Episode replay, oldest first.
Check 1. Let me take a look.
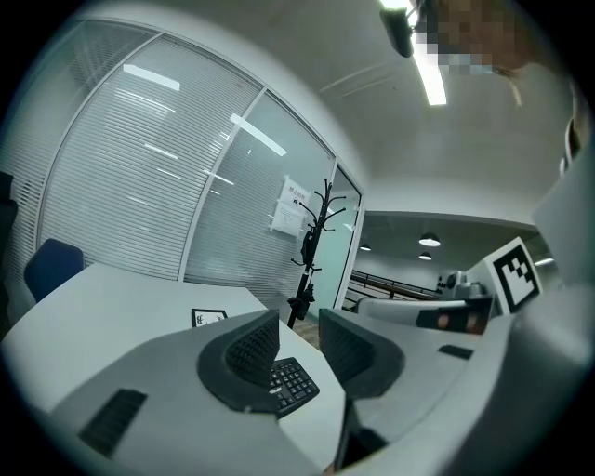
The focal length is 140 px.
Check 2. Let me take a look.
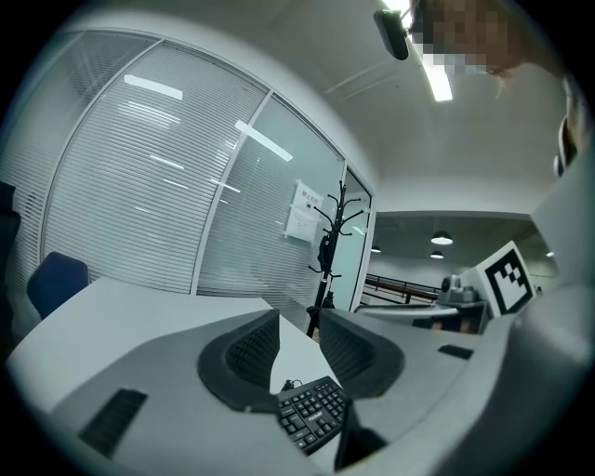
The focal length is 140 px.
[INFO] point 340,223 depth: 102.5 centimetres
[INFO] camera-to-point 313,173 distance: 122.2 centimetres
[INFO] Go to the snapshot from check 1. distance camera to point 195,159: 67.2 centimetres
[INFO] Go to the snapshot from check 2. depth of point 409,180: 184.8 centimetres
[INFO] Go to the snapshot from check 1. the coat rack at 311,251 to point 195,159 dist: 100.5 centimetres
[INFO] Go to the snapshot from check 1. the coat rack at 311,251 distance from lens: 104.7 centimetres
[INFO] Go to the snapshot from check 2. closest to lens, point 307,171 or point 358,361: Point 358,361
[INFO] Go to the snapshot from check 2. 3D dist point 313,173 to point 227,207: 82.6 centimetres
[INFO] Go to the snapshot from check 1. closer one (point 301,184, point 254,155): Point 254,155
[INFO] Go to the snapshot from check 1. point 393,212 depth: 195.1 centimetres
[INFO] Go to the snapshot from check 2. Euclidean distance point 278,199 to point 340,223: 50.1 centimetres
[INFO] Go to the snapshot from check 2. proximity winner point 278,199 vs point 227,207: Point 227,207
